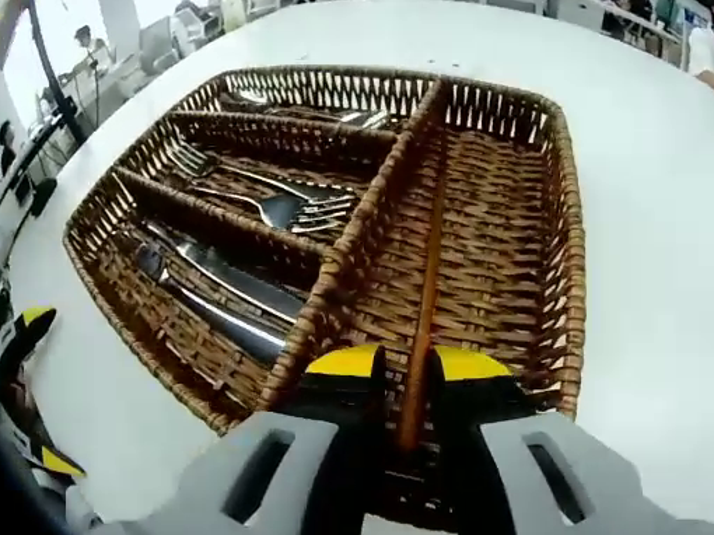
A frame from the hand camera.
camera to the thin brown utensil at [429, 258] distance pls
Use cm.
15.8 cm, roughly.
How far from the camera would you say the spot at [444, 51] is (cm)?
Around 33.3 cm.
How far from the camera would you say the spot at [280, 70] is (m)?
0.236 m from the camera.
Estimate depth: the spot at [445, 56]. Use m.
Its depth is about 0.321 m.
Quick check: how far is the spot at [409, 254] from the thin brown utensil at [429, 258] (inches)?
Looks like 0.4 in.
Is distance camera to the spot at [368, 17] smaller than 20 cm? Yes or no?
no
